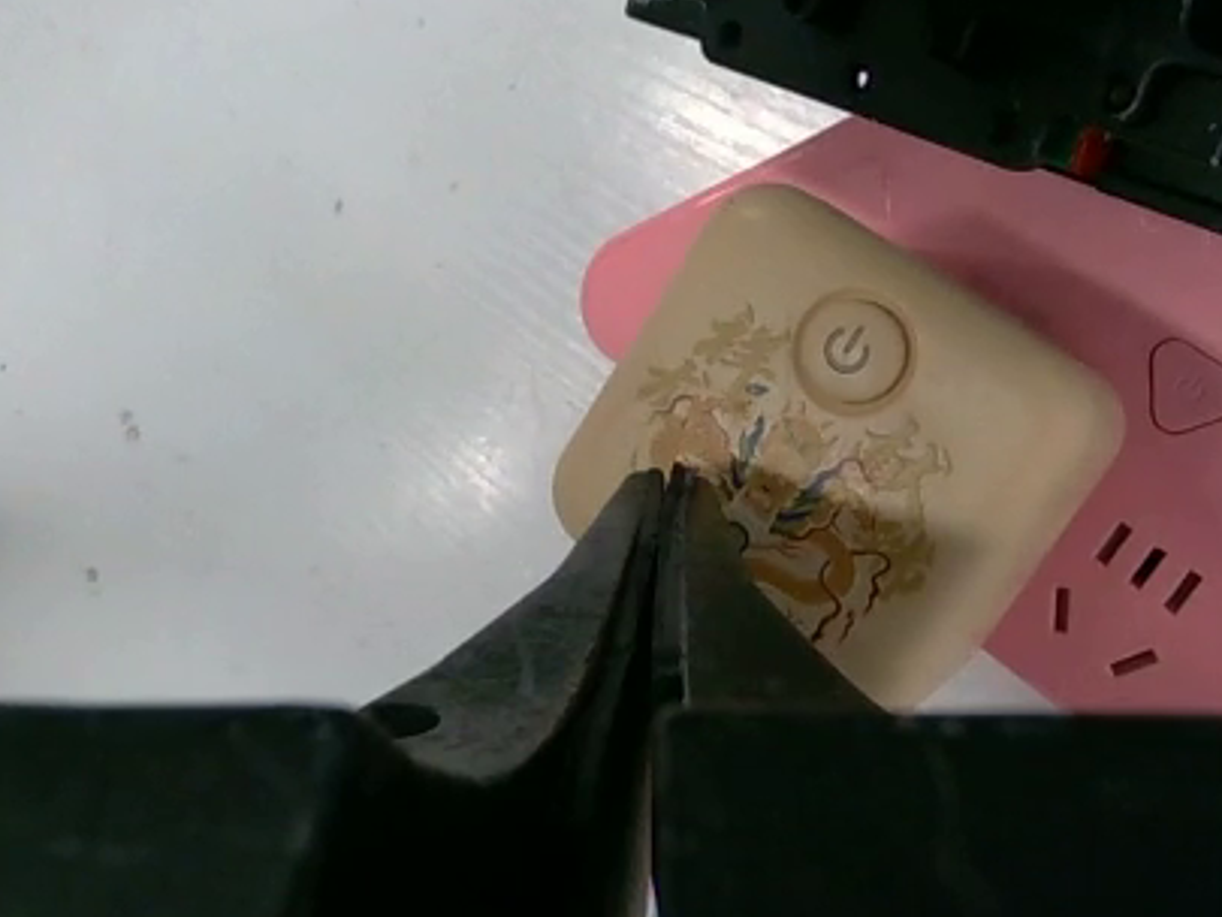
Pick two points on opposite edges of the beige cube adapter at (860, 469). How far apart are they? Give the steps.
True size ≈ 6.1 cm
Edge pixels: (642, 332), (1028, 574)
Size in the image = √((1028 − 642)² + (574 − 332)²) = 456 px
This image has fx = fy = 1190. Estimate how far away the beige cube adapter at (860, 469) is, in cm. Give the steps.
Depth = focal length × true size / size in the image = 1190 × 6.1 / 456 = 15.9 cm
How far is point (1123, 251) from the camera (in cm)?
19.1
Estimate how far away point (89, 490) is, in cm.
31.8
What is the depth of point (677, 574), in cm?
10.9
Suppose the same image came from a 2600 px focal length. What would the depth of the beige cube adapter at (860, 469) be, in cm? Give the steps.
Depth = focal length × true size / size in the image = 2600 × 6.1 / 456 = 34.8 cm
